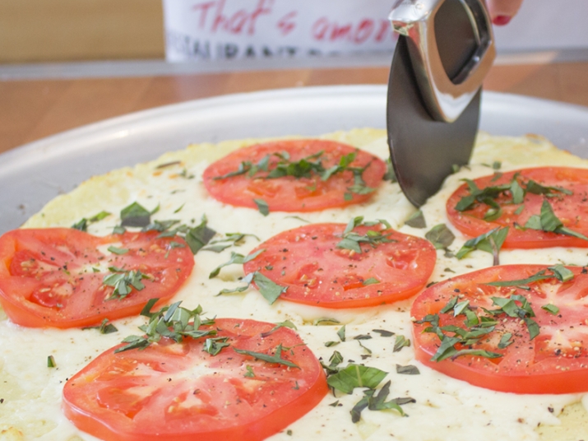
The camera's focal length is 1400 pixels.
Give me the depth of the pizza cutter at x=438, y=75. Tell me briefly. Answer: About 554 mm.
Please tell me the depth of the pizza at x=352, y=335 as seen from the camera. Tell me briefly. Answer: Depth: 500 mm.
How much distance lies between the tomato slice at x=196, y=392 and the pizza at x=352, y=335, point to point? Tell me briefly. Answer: roughly 71 mm
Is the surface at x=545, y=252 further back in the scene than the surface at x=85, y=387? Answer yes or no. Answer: Yes
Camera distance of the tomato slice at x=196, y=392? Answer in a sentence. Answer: Its depth is about 453 mm.
